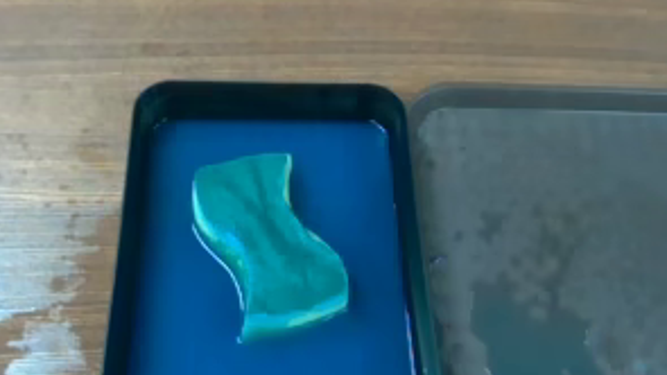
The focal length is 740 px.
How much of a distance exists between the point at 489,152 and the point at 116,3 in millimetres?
322

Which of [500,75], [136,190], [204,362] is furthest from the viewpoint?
[500,75]

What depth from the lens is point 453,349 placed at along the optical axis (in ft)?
1.540

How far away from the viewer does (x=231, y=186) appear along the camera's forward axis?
18.84 inches

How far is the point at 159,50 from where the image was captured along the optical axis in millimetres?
572

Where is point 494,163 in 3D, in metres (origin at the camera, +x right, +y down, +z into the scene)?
(0.119, -0.018, 0.540)

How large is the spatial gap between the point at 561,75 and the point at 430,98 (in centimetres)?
12.1

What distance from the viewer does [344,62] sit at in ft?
1.902

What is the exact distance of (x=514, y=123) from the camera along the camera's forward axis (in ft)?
1.832

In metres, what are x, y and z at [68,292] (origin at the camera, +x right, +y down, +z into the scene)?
(-0.164, 0.064, 0.469)

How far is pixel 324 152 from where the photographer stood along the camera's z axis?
529 millimetres

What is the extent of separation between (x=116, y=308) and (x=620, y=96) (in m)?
0.403

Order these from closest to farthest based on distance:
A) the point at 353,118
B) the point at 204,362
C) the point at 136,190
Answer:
the point at 204,362 < the point at 136,190 < the point at 353,118

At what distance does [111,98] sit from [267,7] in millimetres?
149

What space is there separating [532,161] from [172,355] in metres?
0.286

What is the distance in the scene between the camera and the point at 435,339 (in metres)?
0.454

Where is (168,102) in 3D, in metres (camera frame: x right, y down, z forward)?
(-0.116, -0.060, 0.517)

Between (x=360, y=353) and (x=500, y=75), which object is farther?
(x=500, y=75)

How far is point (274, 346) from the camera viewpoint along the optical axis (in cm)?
45.8

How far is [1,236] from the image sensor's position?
0.484 metres

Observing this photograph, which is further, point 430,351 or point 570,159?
point 570,159

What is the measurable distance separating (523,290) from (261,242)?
0.581 ft

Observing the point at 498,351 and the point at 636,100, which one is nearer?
the point at 498,351
